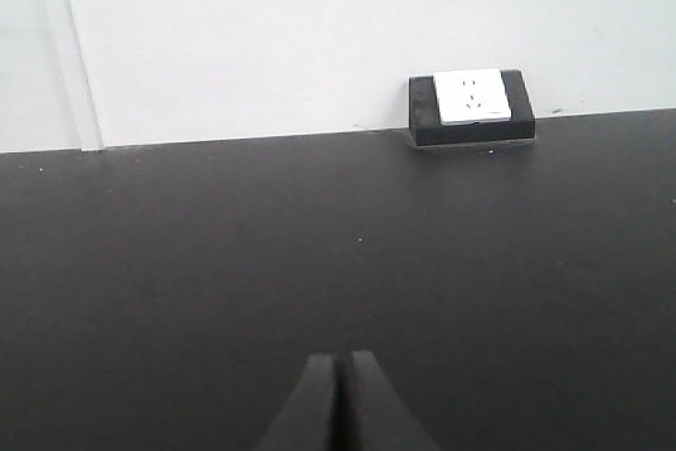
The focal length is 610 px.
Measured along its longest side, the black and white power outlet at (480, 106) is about 5.9in.
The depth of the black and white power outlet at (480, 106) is 30.4in.
